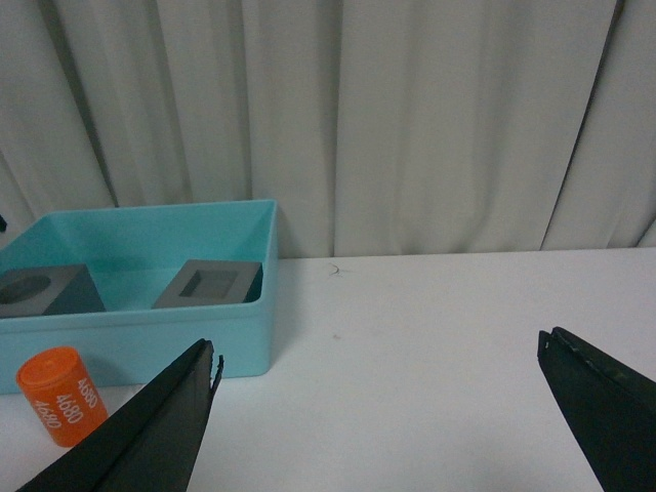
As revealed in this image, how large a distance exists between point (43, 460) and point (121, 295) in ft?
0.778

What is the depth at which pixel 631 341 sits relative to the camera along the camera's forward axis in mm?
468

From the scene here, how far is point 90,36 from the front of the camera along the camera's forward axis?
1.522ft

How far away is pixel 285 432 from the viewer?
37.6 centimetres

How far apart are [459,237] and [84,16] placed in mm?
559

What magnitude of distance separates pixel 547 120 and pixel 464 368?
0.327 m

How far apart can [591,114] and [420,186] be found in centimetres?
22.7

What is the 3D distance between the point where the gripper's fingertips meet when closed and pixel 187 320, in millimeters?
313

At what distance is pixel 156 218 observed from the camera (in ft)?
1.865

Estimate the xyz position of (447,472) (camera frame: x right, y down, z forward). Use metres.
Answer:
(0.100, 0.186, 0.341)

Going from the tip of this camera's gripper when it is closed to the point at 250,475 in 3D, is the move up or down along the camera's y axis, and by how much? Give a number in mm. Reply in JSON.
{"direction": "down", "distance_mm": 166}

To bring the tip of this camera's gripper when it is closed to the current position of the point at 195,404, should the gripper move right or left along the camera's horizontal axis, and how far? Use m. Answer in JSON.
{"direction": "left", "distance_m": 0.037}

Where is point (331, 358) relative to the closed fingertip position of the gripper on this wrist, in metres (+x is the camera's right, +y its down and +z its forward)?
(-0.005, 0.097, 0.354)

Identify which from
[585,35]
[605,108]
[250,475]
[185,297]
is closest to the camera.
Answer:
[250,475]

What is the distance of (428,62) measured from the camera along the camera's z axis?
47.4 cm

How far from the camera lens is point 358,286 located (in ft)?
1.851

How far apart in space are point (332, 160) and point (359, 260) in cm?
16.0

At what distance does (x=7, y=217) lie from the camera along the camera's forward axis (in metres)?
0.588

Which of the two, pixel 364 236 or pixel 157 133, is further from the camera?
pixel 364 236

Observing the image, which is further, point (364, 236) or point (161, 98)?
point (364, 236)

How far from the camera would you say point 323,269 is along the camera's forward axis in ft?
1.978

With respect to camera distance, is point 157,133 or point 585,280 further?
point 585,280

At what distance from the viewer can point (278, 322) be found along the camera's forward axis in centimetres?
50.6

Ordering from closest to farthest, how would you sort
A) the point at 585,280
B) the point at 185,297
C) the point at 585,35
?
the point at 185,297 → the point at 585,35 → the point at 585,280

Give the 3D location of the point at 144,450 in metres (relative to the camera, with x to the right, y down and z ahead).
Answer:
(-0.032, 0.034, 0.070)

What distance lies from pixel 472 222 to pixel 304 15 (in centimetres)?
36.3

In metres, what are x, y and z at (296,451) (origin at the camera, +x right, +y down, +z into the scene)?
(-0.028, 0.177, 0.359)
